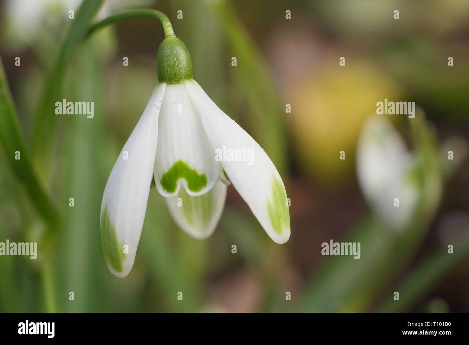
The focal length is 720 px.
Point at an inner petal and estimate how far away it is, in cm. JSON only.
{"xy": [182, 148], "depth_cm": 8.6}
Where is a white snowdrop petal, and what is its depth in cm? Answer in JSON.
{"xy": [130, 190], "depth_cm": 8.3}
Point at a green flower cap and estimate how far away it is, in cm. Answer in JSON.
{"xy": [173, 62], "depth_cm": 8.6}
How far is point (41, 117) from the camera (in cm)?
10.1
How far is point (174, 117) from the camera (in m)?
0.087
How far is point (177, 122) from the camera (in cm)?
8.6
